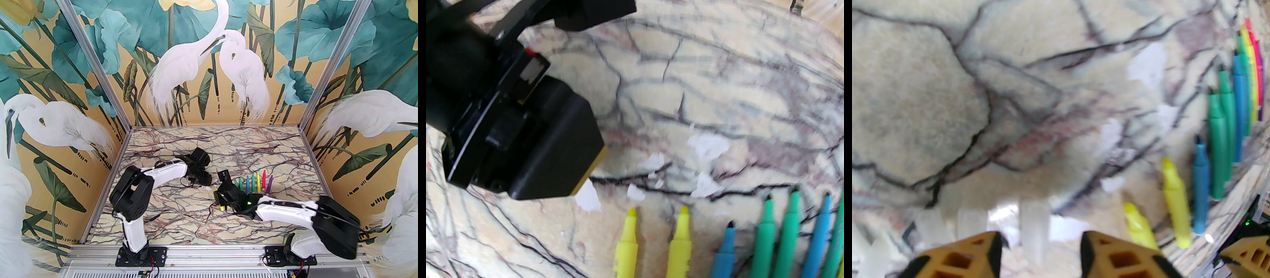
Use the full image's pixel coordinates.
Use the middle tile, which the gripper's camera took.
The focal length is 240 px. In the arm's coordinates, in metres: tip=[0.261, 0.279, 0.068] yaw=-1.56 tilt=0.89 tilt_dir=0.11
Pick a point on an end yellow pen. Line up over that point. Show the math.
End yellow pen: pixel (624, 253)
Spot straight below the gripper: (638, 263)
Offset right in the picture ≈ -0.010 m
Offset up in the picture ≈ 0.008 m
Picture right, in the arm's axes = (cos(yaw), sin(yaw)) = (cos(-1.56), sin(-1.56)) = (0.011, -1.000)
Picture up, in the arm's axes = (-sin(yaw), cos(yaw)) = (1.000, 0.011)
Move = offset right · picture right + offset up · picture up = -0.010 · (0.011, -1.000) + 0.008 · (1.000, 0.011) = (0.008, 0.010) m
New position = tip + move = (0.261, 0.279) + (0.008, 0.010) = (0.269, 0.289) m
Length of the move = √(0.008² + 0.010²) = 0.013 m
Already lined up (within 0.02 m)? 0.013 < 0.02, so yes
